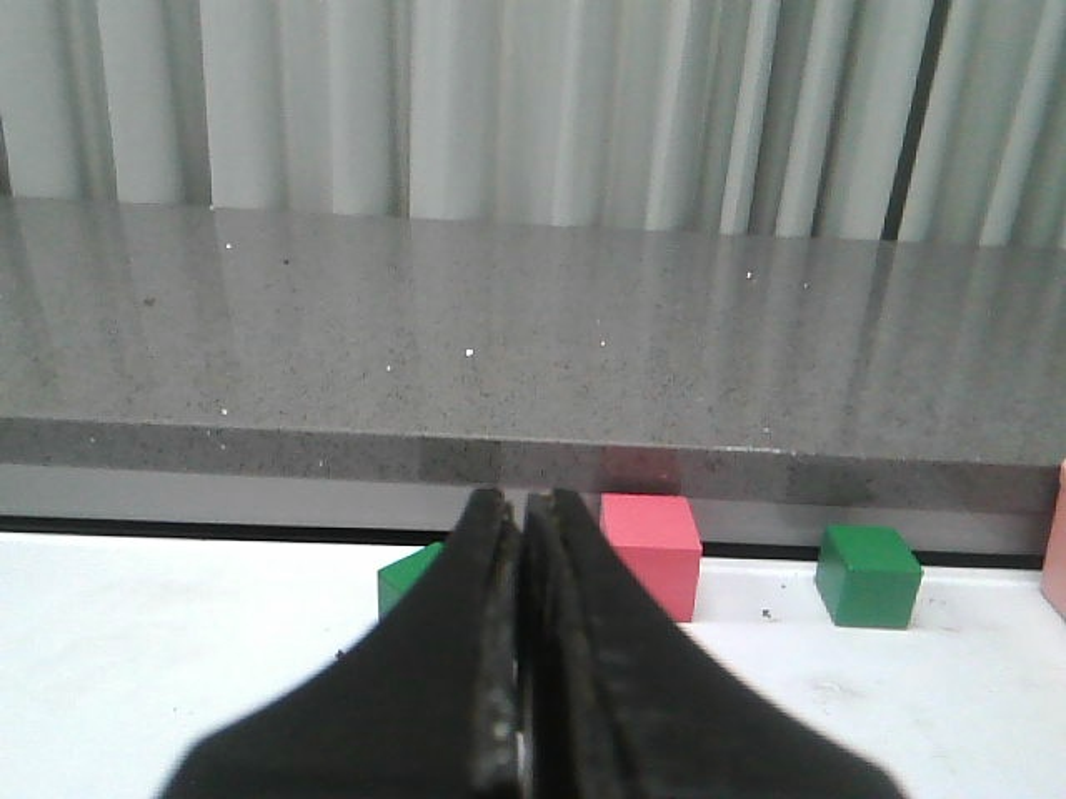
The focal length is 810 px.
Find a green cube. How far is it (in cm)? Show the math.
Position in the image: (868, 578)
Endpoints: (817, 574), (920, 579)
Size in the image = sqrt((920 - 817)**2 + (579 - 574)**2) = 103 px
Physical size ~ 6.5 cm
Depth = focal length * physical size / size in the image = 810 * 6.5 / 103 = 51.1 cm
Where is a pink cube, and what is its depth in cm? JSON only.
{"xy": [653, 533], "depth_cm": 52.7}
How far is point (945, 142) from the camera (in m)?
1.07
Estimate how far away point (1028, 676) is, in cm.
50.8
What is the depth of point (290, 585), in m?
0.56
